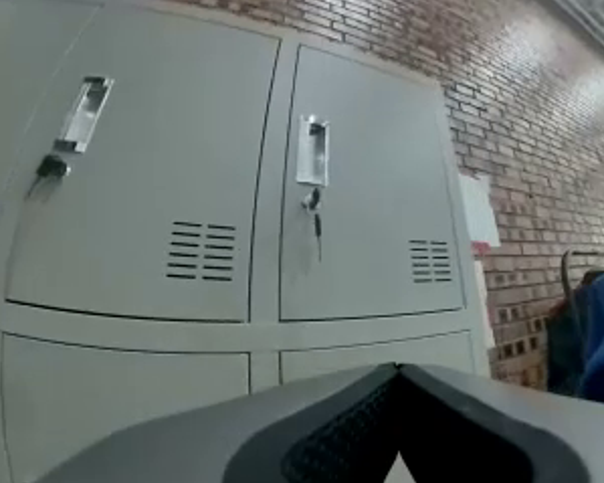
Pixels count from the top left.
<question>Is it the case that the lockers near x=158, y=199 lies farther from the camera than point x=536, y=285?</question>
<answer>no</answer>
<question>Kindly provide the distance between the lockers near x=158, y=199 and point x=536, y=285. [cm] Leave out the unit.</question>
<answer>124.6</answer>
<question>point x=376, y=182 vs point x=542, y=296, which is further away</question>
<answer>point x=542, y=296</answer>
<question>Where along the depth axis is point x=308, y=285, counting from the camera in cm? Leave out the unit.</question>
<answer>35.5</answer>
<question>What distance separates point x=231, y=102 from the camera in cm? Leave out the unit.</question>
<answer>39.1</answer>
